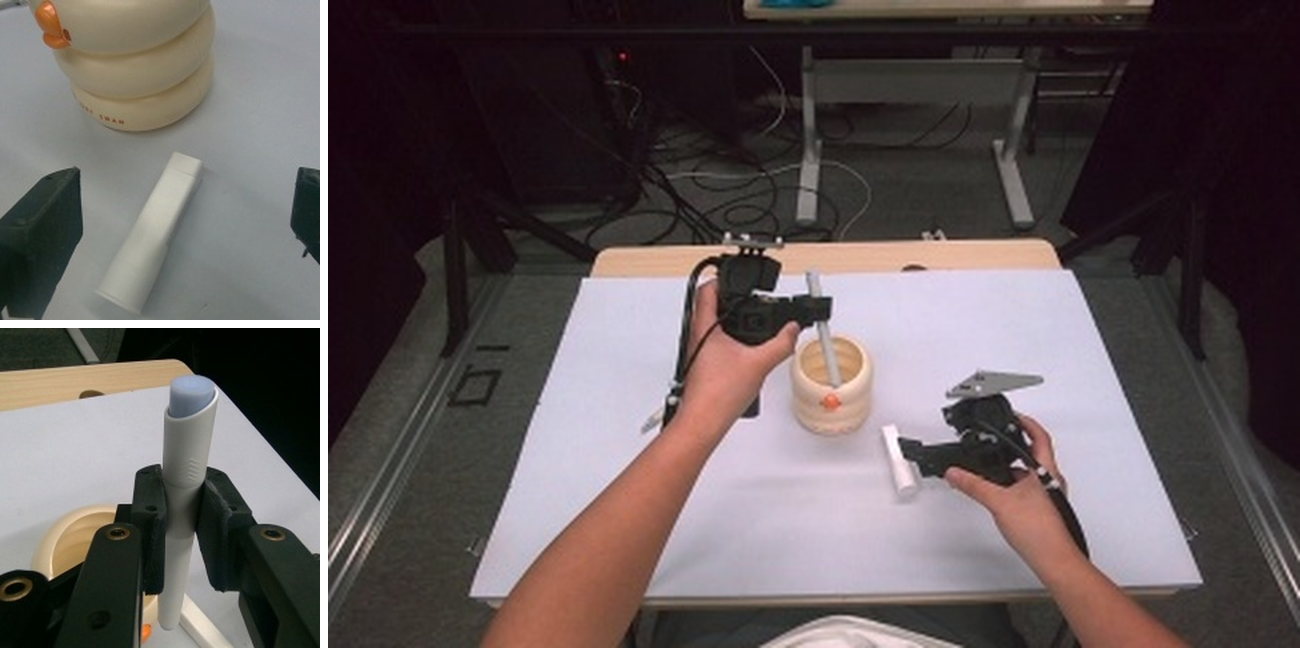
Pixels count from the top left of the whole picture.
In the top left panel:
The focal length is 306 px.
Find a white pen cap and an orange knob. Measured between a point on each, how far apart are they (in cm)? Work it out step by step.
White pen cap: pixel (154, 235), depth ~ 15.4 cm
Orange knob: pixel (51, 24), depth ~ 14.2 cm
Difference in the image plane ~ 11.2 cm
Depth difference = 15.4 - 14.2 = 1.2 cm
Distance = sqrt(difference in the image plane**2 + depth difference**2) = sqrt(11.2**2 + 1.2**2) = 11.3 cm
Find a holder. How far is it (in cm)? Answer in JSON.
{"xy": [139, 66], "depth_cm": 16.1}
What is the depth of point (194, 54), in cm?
17.0
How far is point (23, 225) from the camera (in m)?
0.067
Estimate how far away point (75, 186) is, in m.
0.094
